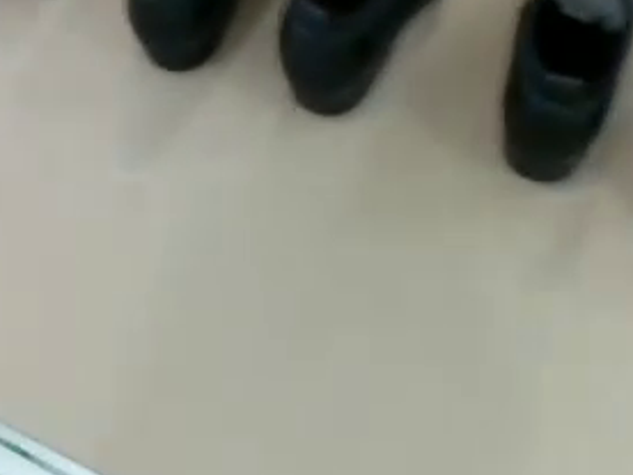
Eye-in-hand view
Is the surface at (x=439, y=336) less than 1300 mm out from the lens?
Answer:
Yes.
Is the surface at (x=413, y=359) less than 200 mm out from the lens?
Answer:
No.
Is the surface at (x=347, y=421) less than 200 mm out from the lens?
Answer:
No.
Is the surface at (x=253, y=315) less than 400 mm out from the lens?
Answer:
No.
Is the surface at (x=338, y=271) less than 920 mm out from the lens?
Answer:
Yes.
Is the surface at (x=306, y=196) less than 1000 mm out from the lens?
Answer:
Yes.
